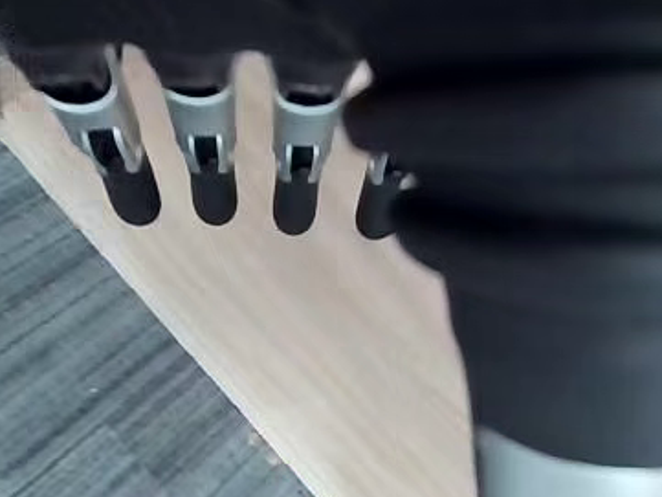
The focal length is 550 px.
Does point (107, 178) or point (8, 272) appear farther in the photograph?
point (8, 272)

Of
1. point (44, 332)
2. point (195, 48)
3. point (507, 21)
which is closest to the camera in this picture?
point (507, 21)

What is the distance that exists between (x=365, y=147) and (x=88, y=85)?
74mm

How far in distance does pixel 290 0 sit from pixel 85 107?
0.076m

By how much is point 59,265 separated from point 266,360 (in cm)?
24.4

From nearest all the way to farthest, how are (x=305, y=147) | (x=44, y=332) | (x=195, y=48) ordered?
(x=195, y=48) < (x=305, y=147) < (x=44, y=332)

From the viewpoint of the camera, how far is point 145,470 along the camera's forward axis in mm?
539

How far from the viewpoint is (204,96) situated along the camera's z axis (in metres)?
0.133

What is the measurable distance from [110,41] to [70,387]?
1.774ft

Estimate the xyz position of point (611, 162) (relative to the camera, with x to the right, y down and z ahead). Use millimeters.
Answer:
(22, -7, 47)

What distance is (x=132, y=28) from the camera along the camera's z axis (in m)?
0.077

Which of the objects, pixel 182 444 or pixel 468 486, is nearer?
pixel 182 444

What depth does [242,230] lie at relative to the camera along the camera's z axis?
62.8 cm

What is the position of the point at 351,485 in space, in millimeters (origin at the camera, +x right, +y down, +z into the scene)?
(22, 258, 578)

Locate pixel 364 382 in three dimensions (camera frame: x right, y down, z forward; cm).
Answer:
(3.8, 15.5, 63.0)

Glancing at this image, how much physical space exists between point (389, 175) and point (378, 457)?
21.72 inches

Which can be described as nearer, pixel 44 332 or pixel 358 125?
pixel 358 125

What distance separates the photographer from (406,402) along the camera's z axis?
64.6cm

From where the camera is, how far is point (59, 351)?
546mm

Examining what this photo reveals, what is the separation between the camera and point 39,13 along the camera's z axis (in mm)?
78

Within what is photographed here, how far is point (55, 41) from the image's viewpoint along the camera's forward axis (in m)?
0.083

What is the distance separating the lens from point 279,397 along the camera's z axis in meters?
0.576

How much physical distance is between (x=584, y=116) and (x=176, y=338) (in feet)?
1.963
